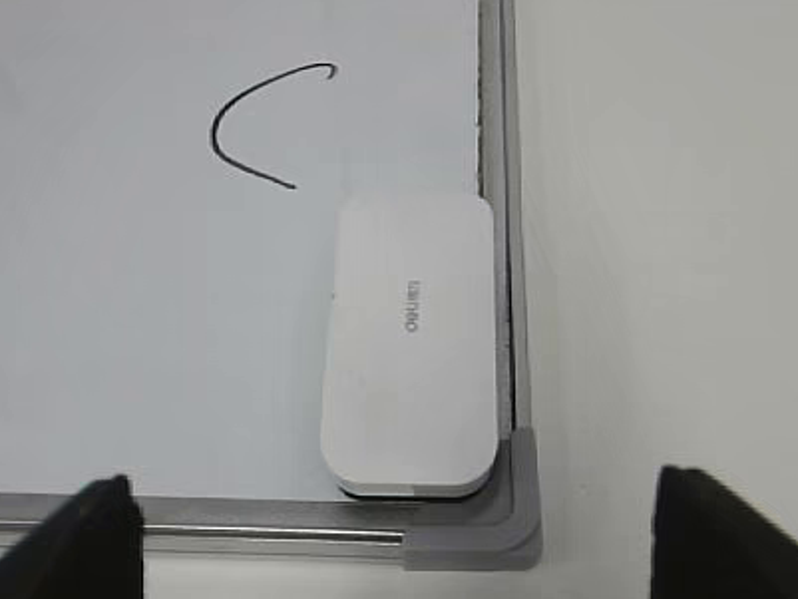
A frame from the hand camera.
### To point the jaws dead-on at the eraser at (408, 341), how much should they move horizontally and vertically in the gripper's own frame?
right by 1.0 cm, then down by 7.5 cm

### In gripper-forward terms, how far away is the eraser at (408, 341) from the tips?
roughly 22.0 cm

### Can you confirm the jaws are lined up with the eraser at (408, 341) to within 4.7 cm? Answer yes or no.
no

